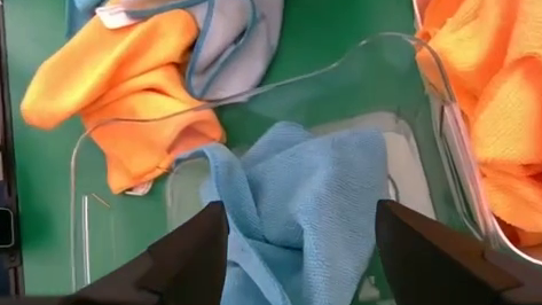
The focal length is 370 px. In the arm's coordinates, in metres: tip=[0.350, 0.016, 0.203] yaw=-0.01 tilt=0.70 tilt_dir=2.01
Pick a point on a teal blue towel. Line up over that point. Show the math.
Teal blue towel: at (293, 219)
Spot straight below the gripper: (356, 243)
Gap right in the image ≈ -0.034 m
Gap up in the image ≈ 0.014 m
Image right, in the arm's axes = (cos(yaw), sin(yaw)) = (cos(-0.01), sin(-0.01)) = (1.000, -0.010)
Image up, in the arm's axes = (-sin(yaw), cos(yaw)) = (0.010, 1.000)
Move = gap right × image right + gap up × image up = -0.034 × (1.000, -0.010) + 0.014 × (0.010, 1.000) = (-0.034, 0.014) m
New position = tip + move = (0.350, 0.016) + (-0.034, 0.014) = (0.316, 0.030) m
Distance to move = √((-0.034)² + 0.014²) = 0.037 m
Already lined up (within 0.02 m)? 0.037 ≥ 0.02, so no
